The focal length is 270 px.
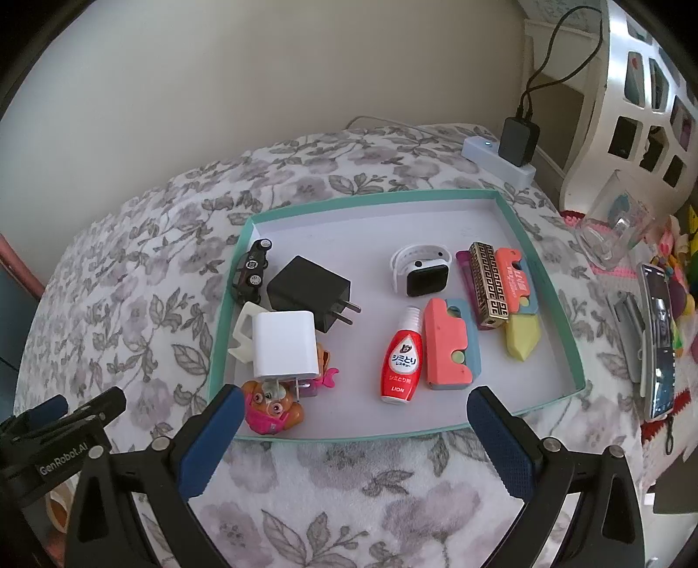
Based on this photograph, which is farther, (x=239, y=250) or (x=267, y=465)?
(x=239, y=250)

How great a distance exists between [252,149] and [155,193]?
0.259m

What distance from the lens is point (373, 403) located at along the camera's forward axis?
0.194 m

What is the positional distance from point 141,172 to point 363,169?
23.02 inches

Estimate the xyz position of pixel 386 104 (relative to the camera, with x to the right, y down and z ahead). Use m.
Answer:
(0.066, -0.405, 0.419)

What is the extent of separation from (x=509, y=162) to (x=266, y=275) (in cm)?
35.8

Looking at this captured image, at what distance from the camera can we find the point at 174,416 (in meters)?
0.204

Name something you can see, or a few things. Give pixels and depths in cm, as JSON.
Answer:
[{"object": "teal tray", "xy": [375, 199], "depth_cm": 27.5}, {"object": "floral blanket", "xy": [340, 490], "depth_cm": 16.4}, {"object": "red bottle", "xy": [402, 363], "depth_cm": 18.6}, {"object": "black charger", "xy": [308, 291], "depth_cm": 19.3}, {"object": "harmonica", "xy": [489, 280], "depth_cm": 20.2}]

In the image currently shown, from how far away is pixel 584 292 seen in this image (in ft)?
0.698

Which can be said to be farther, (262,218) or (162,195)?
(162,195)

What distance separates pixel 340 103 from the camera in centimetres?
41.7

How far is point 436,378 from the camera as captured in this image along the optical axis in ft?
0.582

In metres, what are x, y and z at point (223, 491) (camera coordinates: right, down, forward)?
(-0.108, 0.152, 0.166)

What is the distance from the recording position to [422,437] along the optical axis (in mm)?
177

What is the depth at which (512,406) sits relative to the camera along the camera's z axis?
0.175 metres

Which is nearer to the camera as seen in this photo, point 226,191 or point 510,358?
point 510,358

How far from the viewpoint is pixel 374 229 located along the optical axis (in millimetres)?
281

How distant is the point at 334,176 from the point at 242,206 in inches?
5.48
